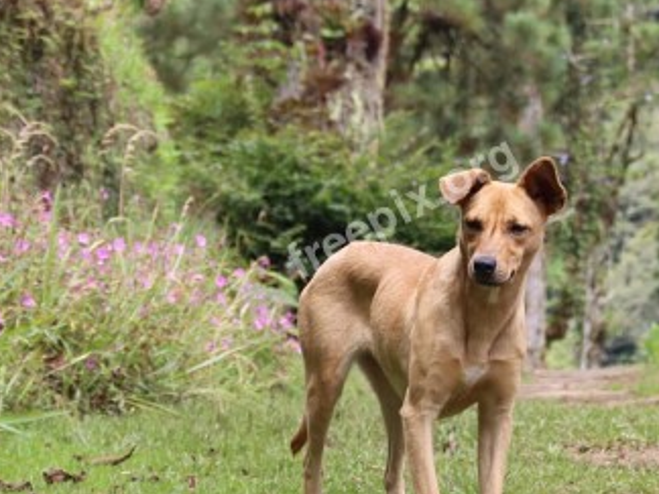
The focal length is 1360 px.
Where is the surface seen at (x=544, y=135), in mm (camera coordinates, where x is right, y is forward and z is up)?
(3630, 22797, 1894)

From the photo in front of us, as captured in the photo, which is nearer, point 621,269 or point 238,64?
point 238,64

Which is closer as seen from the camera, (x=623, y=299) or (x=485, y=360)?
(x=485, y=360)

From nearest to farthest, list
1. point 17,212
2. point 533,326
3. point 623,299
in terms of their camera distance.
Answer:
point 17,212
point 533,326
point 623,299

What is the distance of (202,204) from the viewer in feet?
40.9

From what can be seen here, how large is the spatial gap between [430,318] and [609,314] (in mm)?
29111

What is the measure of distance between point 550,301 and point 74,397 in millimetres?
22421

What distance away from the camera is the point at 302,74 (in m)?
13.8

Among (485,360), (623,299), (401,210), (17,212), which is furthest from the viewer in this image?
(623,299)

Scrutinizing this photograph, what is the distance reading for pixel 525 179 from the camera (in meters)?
4.75

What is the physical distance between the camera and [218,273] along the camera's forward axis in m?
10.1

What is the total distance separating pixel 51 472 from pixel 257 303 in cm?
441

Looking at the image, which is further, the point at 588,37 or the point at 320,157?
the point at 588,37

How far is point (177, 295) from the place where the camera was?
29.7 ft

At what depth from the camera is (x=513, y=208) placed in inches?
183

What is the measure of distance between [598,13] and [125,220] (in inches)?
570

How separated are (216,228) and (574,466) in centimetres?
598

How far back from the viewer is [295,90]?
45.7 feet

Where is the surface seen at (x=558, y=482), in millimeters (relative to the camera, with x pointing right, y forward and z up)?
(1110, 6506, -1146)

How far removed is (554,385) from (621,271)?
24061 mm

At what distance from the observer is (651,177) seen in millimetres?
33093

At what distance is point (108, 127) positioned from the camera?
11383mm

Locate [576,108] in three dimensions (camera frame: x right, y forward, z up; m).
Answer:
(4.70, 25.57, 2.63)
